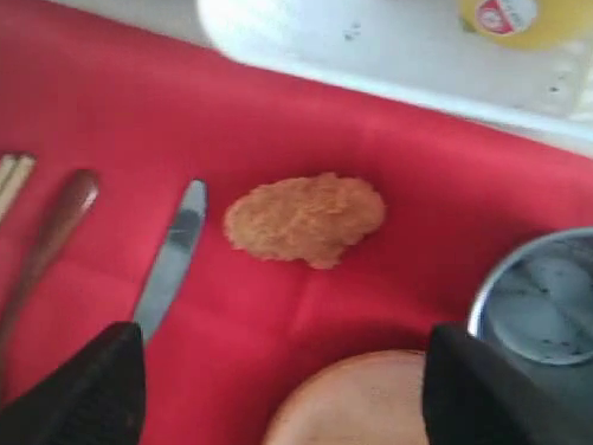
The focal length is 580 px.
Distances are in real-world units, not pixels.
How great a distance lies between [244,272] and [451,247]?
0.321 ft

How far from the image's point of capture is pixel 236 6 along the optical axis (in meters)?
0.20

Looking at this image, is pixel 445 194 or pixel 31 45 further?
pixel 31 45

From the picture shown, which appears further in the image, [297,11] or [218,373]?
[218,373]

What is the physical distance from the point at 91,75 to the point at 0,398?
18.1 centimetres

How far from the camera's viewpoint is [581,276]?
0.25 m

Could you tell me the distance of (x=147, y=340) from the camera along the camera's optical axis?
299 mm

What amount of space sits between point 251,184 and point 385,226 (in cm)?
6.6

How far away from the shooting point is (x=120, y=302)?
30.2 cm

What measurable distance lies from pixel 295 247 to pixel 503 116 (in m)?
0.11

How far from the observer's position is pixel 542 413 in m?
0.09

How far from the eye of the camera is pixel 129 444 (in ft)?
0.35

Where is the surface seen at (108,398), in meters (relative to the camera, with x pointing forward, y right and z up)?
(0.094, -0.030, -0.028)

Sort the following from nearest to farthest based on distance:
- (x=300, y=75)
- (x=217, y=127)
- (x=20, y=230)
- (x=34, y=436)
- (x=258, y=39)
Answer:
(x=34, y=436)
(x=300, y=75)
(x=258, y=39)
(x=217, y=127)
(x=20, y=230)

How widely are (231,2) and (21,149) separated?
164 mm

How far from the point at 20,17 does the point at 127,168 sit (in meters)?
0.09

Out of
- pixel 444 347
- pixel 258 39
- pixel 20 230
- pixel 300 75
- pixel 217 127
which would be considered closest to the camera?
pixel 444 347

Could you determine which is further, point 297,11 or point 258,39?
point 297,11

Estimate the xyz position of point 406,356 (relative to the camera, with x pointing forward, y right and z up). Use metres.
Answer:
(0.255, 0.047, -0.058)

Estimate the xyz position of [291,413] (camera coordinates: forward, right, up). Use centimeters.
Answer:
(27.1, -0.2, -8.7)

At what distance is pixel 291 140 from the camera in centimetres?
26.9

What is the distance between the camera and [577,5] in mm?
199

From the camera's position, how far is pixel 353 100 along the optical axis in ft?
0.84
